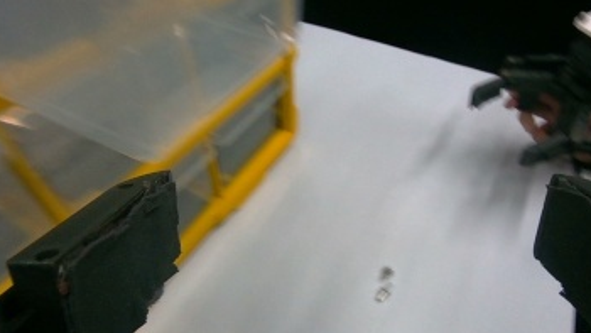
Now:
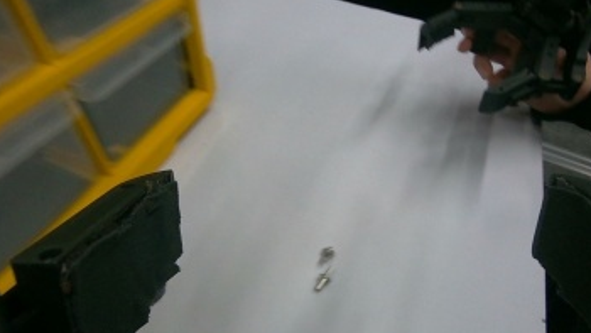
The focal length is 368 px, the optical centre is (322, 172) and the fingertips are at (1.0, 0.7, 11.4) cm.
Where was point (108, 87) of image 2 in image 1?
[232, 134]
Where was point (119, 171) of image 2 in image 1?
[226, 194]
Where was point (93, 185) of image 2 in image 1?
[208, 204]
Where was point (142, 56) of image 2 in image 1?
[254, 110]
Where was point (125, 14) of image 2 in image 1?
[246, 79]
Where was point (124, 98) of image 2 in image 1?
[237, 140]
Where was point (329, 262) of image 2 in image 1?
[388, 278]
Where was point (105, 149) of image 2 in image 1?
[222, 178]
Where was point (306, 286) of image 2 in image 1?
[369, 297]
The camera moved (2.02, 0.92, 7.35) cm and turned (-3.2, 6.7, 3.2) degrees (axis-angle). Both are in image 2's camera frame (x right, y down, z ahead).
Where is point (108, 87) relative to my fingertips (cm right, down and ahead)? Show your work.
Same point in image 1: (232, 134)
Lens distortion: small
With the camera's turn undone = (232, 134) rotated by (3.2, -6.7, -3.2) degrees = (181, 118)
Disparity in x = 181 - 108 = 73 px
Pixels from centre = 181 - 322 = -141 px
Depth = (focal length * move right - pixels from centre * move ahead) / disparity = (368 * 2.02 - (-141) * 7.35) / 73 = (743.36 - (-1036.35)) / 73 = 1779.71 / 73 = 24.4 cm
Right of the camera = (x - centre x) * depth / focal length = (108 - 322) * 24.4 / 368 = -14.2 cm
Down from the camera = (y - centre y) * depth / focal length = (87 - 172) * 24.4 / 368 = -5.6 cm
From the fingertips = (right, down, depth) - fingertips = (-14.2, -5.6, 24.4) - (1.0, 0.7, 11.4) = (-15.2, -6.3, 13.0) cm
Is that point where the fingertips would close? no
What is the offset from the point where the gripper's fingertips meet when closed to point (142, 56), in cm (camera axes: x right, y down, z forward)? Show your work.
Same point in image 1: (254, 110)
Lens distortion: small
With the camera's turn undone = (254, 110) rotated by (3.2, -6.7, -3.2) degrees = (203, 92)
Disparity in x = 203 - 142 = 61 px
Pixels from centre = 203 - 322 = -119 px
Depth = (focal length * move right - pixels from centre * move ahead) / disparity = (368 * 2.02 - (-119) * 7.35) / 61 = (743.36 - (-874.65)) / 61 = 1618.01 / 61 = 26.5 cm
Right of the camera = (x - centre x) * depth / focal length = (142 - 322) * 26.5 / 368 = -13.0 cm
Down from the camera = (y - centre y) * depth / focal length = (56 - 172) * 26.5 / 368 = -8.4 cm
From the fingertips = (right, down, depth) - fingertips = (-13.0, -8.4, 26.5) - (1.0, 0.7, 11.4) = (-14.0, -9.1, 15.1) cm
Is that point where the fingertips would close? no
